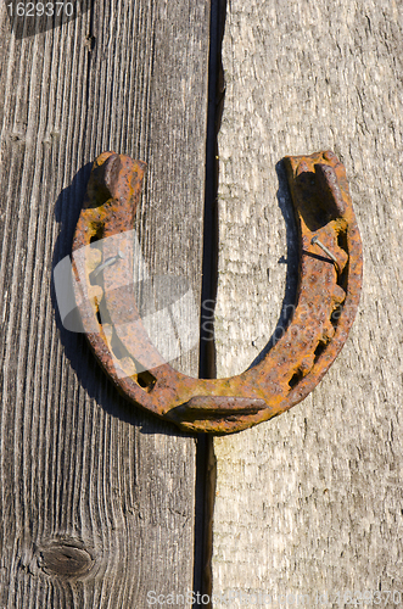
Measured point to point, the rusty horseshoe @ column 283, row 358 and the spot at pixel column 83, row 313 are 3.6 in apart.
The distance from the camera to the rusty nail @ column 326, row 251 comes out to 13.9 in.
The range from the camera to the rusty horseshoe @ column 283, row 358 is 13.7 in.
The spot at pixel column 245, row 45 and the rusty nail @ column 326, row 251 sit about 4.5 in from each other.
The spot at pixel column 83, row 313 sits 13.3 in from the camera.
